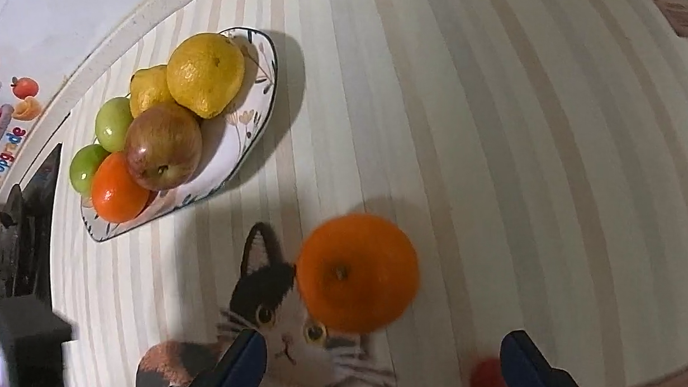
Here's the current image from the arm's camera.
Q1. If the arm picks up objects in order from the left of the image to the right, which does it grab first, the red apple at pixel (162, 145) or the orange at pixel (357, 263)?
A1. the red apple

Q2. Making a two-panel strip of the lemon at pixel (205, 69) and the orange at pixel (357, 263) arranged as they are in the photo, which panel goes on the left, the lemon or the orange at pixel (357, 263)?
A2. the lemon

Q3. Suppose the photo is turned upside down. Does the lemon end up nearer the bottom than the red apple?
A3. yes

